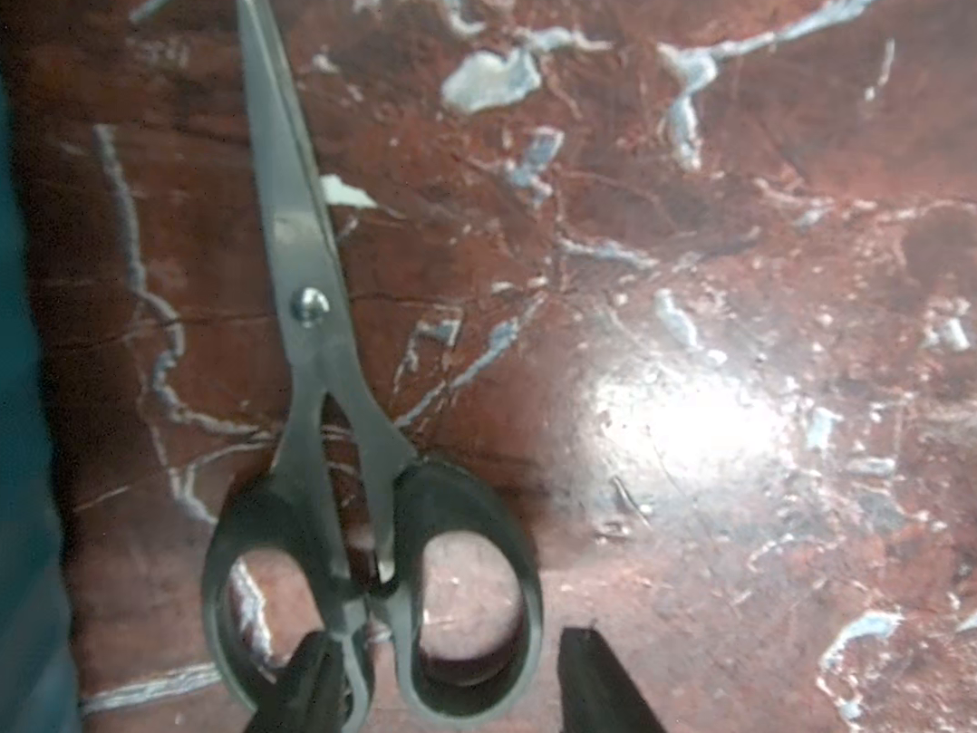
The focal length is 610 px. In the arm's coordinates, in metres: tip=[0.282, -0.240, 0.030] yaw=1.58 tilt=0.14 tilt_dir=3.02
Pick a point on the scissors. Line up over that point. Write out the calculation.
Scissors: at (429, 499)
Spot straight below the gripper: (448, 579)
Error right in the image ≈ -0.004 m
Error up in the image ≈ 0.019 m
Image right, in the arm's axes = (cos(yaw), sin(yaw)) = (cos(1.58), sin(1.58)) = (-0.009, 1.000)
Image up, in the arm's axes = (-sin(yaw), cos(yaw)) = (-1.000, -0.009)
Move = error right · image right + error up · image up = -0.004 · (-0.009, 1.000) + 0.019 · (-1.000, -0.009) = (-0.019, -0.004) m
Target = tip + move = (0.282, -0.240) + (-0.019, -0.004) = (0.263, -0.244) m
Length of the move = √((-0.019)² + (-0.004)²) = 0.019 m
Lined up before moving (within 0.02 m)? 0.019 < 0.02, so yes
